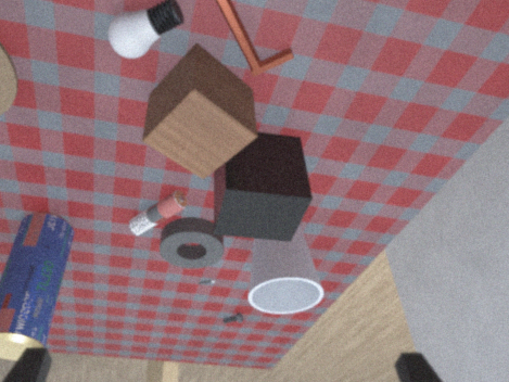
The distance from the fingertips to the cup is 28cm.
The TCP must translate sideways to align with the block @ <263, 189>, by 3cm to the right.
Distance from the fingertips to the bulb: 21cm.
In this image, the depth of the can is roughly 37cm.
Straight-line range from the fingertips to the block @ <200, 114>: 18cm.
Projected onto the approach axis, the distance from the fingertips to the block @ <263, 189> comes to 18cm.
For the fingertips to be even with the hex key, the arm must advance 22cm.
In this image, the depth of the battery @ <158, 213> is roughly 40cm.
